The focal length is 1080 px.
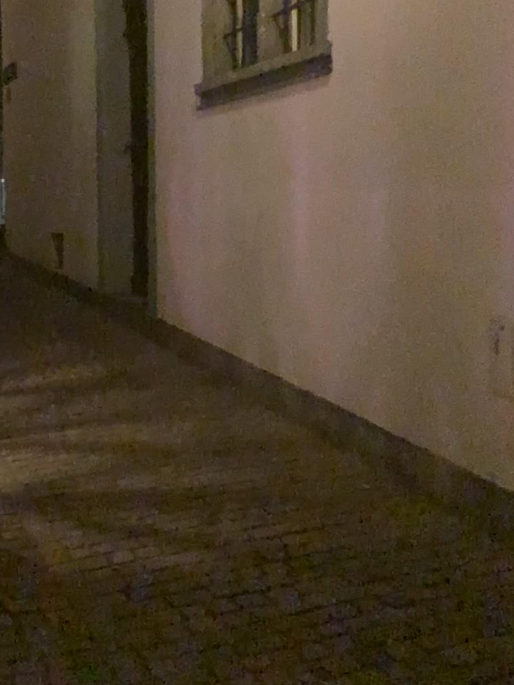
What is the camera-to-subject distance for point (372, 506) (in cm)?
432

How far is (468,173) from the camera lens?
409 cm

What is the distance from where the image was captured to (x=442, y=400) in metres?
4.38

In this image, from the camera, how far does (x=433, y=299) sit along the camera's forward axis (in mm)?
4403

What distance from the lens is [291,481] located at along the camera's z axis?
4.65 metres

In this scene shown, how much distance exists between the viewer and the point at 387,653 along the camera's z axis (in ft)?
10.4

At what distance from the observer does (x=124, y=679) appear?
9.92ft
